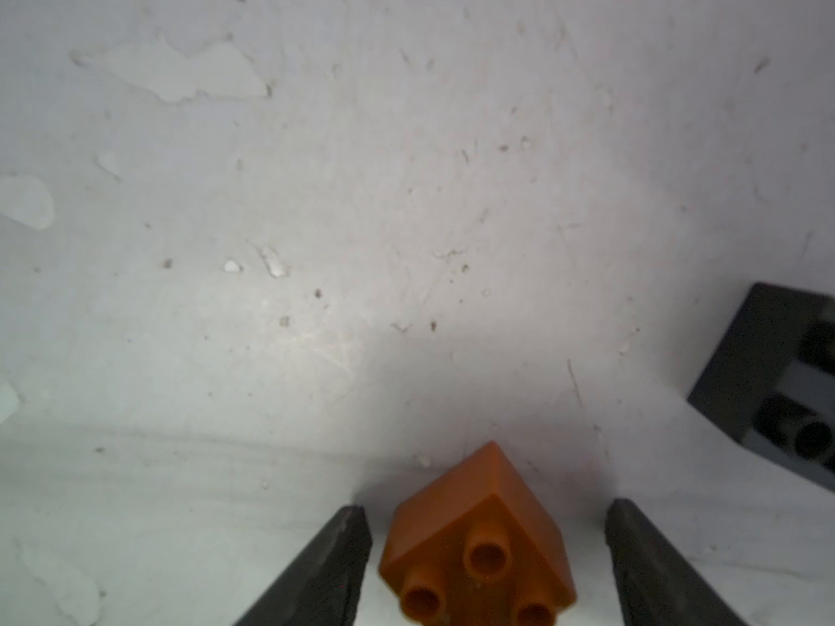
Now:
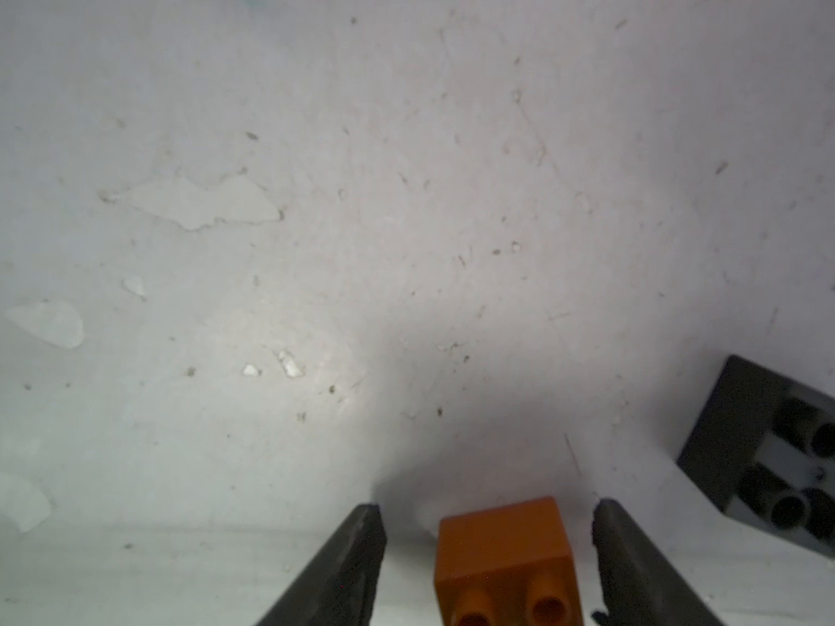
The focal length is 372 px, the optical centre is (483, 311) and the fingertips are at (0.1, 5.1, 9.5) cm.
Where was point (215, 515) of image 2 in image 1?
[191, 423]
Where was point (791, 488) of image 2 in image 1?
[818, 415]
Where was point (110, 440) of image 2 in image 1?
[81, 334]
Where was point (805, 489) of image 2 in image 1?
[832, 421]
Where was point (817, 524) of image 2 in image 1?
out of view
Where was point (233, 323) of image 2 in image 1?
[213, 212]
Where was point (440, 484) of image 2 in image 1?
[429, 405]
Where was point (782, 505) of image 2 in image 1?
[807, 432]
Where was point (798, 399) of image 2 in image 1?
[831, 321]
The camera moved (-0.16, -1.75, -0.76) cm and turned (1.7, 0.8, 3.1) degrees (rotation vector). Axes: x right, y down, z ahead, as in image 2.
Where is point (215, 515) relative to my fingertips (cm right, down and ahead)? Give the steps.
In image 1: (191, 423)
Lens distortion: small, but non-square pixels can throw off triangulation
Depth by eye ≈ 9.8 cm
Right of the camera ≈ -7.0 cm
Down from the camera ≈ 5.0 cm
From the fingertips = (right, down, depth) - fingertips = (-7.0, 5.0, 9.8) - (0.1, 5.1, 9.5) = (-7.1, -0.1, 0.3) cm
Between the fingers? no
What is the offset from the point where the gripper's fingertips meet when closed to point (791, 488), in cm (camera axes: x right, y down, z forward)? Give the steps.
In image 1: (818, 415)
Lens distortion: small
With the camera's turn undone = (818, 415) rotated by (-1.7, -0.8, -3.1) degrees = (817, 407)
Disparity in y = 407 - 488 = -81 px
Pixels from centre = 407 - 311 = 96 px
Depth = (focal length * move down - pixels from centre * move ahead) / disparity = (372 * (-1.75) - 96 * (-0.76)) / (-81) = (-651 - (-72.96)) / (-81) = -578.04 / (-81) = 7.1 cm
Right of the camera ≈ 5.9 cm
Down from the camera ≈ 3.2 cm
From the fingertips = (right, down, depth) - fingertips = (5.9, 3.2, 7.1) - (0.1, 5.1, 9.5) = (5.8, -1.9, -2.4) cm
Between the fingers? no
